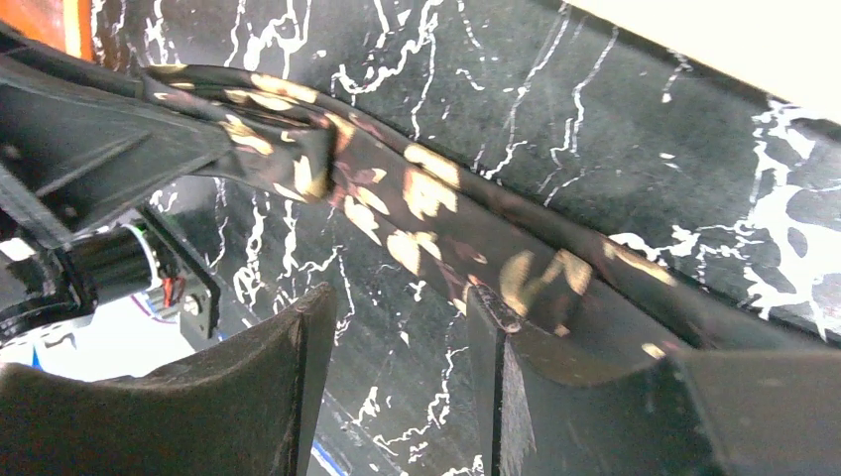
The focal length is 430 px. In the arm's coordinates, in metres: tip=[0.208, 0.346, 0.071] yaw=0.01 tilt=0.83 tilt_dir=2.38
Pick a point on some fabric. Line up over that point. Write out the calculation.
Fabric: at (468, 235)
Where the gripper would land: (469, 254)
Gap right in the image ≈ 0.000 m
Gap up in the image ≈ 0.009 m
Image right, in the arm's axes = (cos(yaw), sin(yaw)) = (cos(0.01), sin(0.01)) = (1.000, 0.010)
Image up, in the arm's axes = (-sin(yaw), cos(yaw)) = (-0.010, 1.000)
Move = gap right × image right + gap up × image up = 0.000 × (1.000, 0.010) + 0.009 × (-0.010, 1.000) = (0.000, 0.009) m
New position = tip + move = (0.208, 0.346) + (0.000, 0.009) = (0.208, 0.355) m
Length of the move = √(0.000² + 0.009²) = 0.009 m
Lined up already (within 0.02 m)? 0.009 < 0.02, so yes
